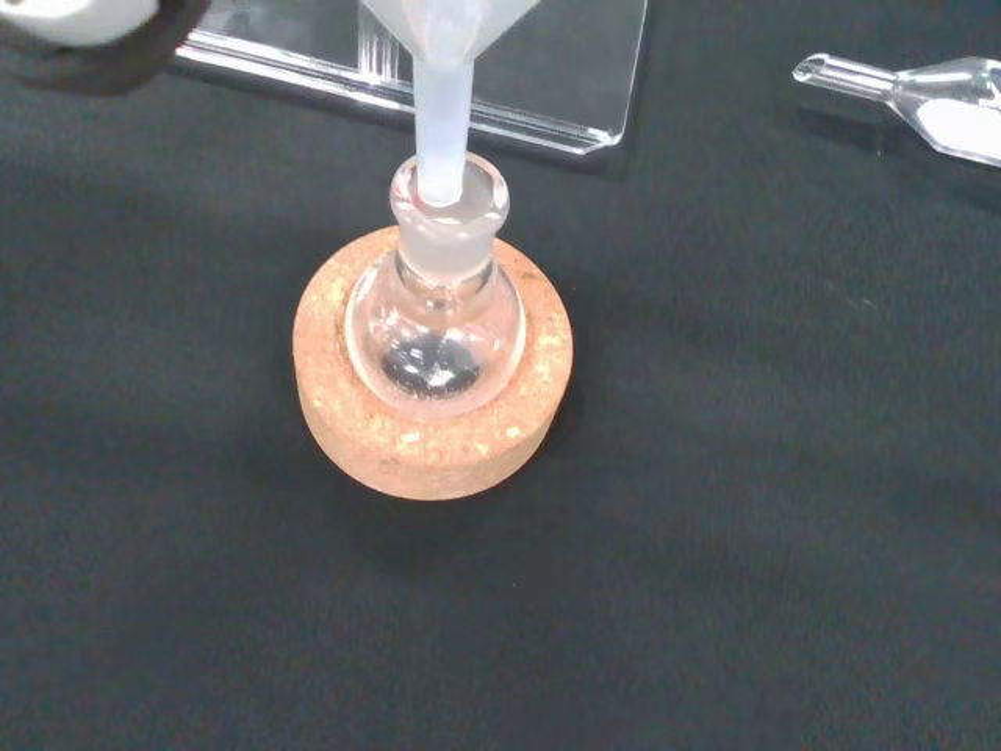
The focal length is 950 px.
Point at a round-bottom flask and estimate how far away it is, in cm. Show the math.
Location: (435, 313)
Edges: (351, 292), (511, 283)
Apparent size = sqrt((511 - 351)^2 + (292 - 283)^2) = 160 px
True size: about 4.4 cm
Depth = focal length * true size / apparent size = 950 * 4.4 / 160 = 26.1 cm
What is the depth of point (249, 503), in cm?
26.9
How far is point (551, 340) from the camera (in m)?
0.272
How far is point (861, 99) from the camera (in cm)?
37.0
